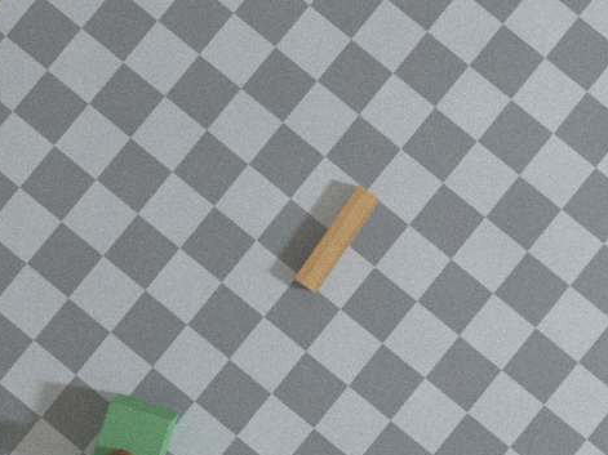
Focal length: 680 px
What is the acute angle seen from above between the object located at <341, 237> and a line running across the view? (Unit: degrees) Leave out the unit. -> 55
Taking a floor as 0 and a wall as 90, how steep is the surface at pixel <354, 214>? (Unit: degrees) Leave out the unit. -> 0
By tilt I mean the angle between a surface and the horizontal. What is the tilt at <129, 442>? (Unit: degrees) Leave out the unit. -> 1
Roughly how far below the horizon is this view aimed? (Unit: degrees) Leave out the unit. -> 88
